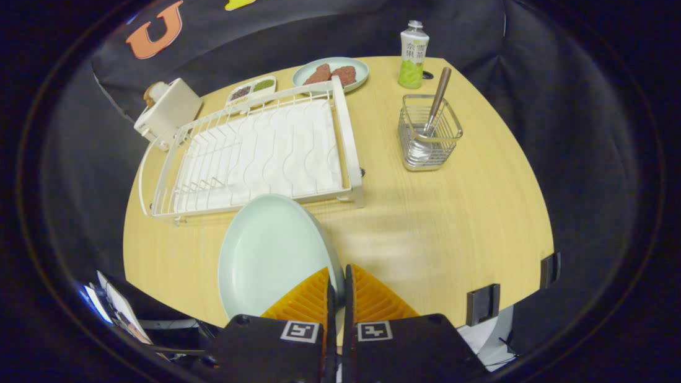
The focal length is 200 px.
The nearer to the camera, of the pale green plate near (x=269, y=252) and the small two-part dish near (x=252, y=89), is the pale green plate.
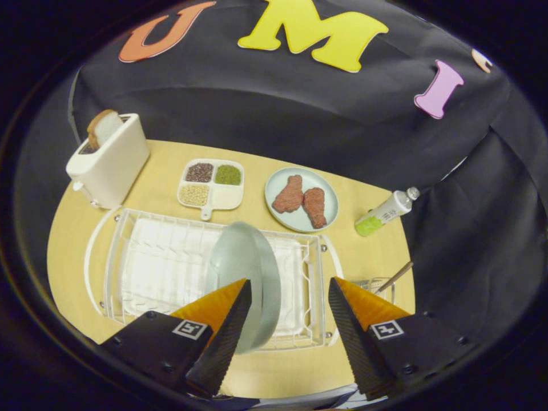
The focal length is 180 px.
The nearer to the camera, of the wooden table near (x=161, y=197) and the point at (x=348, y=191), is the wooden table near (x=161, y=197).
